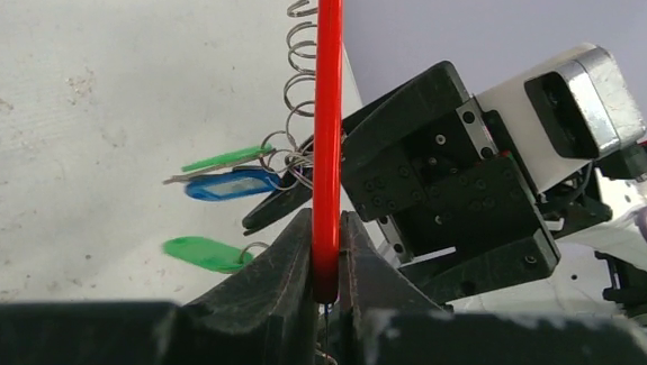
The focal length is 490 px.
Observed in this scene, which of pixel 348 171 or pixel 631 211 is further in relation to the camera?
pixel 631 211

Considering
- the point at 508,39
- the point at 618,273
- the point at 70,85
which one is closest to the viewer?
the point at 70,85

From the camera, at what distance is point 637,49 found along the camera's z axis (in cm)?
71.6

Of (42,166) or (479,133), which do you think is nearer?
(479,133)

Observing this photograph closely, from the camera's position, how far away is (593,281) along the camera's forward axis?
52.7 centimetres

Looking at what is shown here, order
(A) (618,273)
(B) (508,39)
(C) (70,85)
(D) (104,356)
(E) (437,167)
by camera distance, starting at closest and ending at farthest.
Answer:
1. (D) (104,356)
2. (E) (437,167)
3. (C) (70,85)
4. (A) (618,273)
5. (B) (508,39)

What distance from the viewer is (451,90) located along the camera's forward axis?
8.67 inches

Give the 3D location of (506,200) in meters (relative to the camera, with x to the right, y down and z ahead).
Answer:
(0.089, 0.009, 0.232)

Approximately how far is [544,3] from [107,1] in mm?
639

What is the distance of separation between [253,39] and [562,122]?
1.587 ft

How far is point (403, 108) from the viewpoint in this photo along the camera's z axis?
229 millimetres

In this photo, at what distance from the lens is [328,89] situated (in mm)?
109

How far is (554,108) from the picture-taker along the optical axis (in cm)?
20.9

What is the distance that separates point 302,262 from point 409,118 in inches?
5.65

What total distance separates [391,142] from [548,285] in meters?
0.42

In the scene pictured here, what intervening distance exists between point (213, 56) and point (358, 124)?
1.132 ft

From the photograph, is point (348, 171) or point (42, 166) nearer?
point (348, 171)

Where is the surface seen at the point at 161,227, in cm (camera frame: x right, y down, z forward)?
(-14.5, 4.0, 44.8)

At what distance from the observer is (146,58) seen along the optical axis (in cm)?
46.7

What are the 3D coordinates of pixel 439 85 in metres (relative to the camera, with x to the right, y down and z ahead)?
(0.054, -0.045, 0.221)

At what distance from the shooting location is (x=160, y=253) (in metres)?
0.44

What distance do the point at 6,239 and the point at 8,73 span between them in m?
0.12

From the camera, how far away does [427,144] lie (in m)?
0.25
